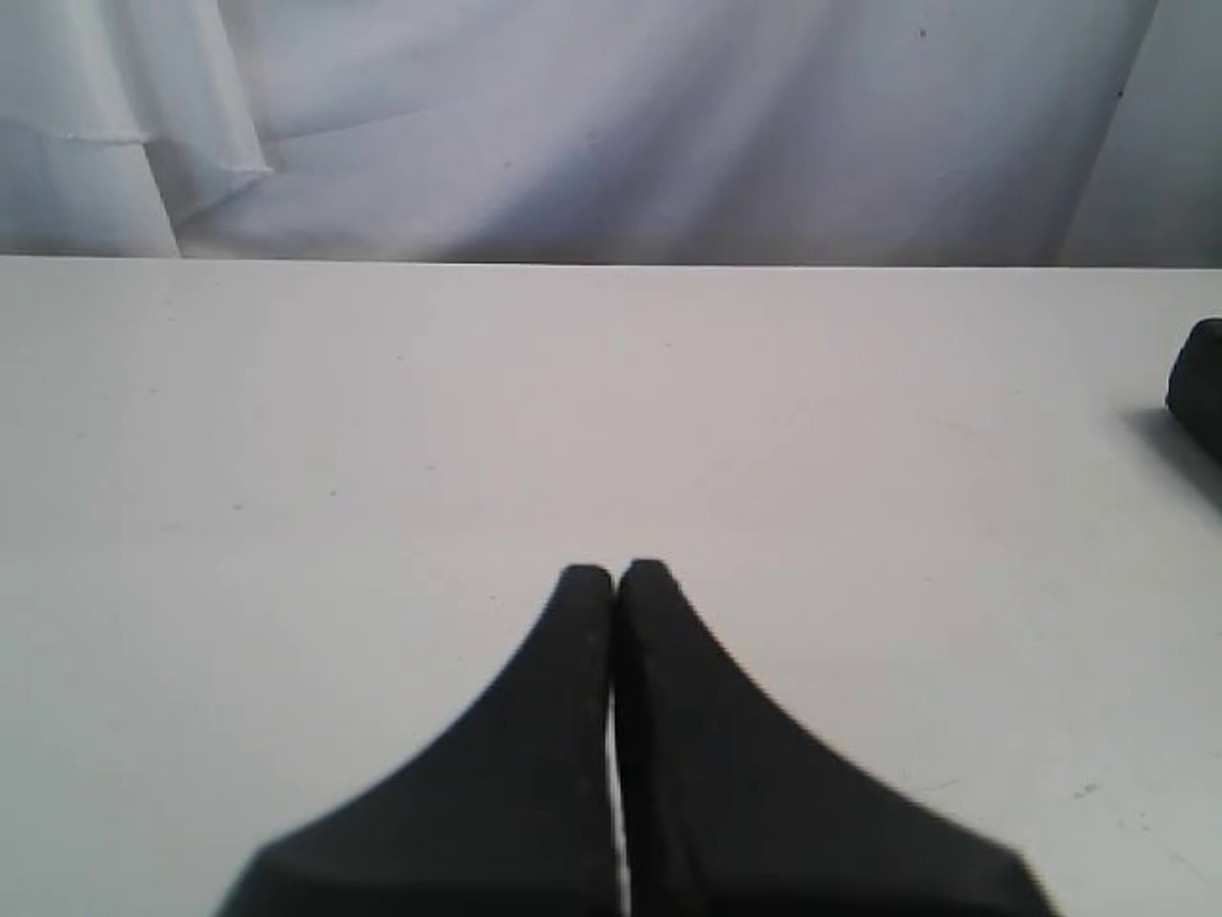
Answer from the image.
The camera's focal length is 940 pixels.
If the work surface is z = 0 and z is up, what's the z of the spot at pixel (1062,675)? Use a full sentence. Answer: The spot at pixel (1062,675) is 0.00 m above the work surface.
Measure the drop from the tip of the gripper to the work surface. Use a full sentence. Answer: The fingertips are 0.18 m off the work surface.
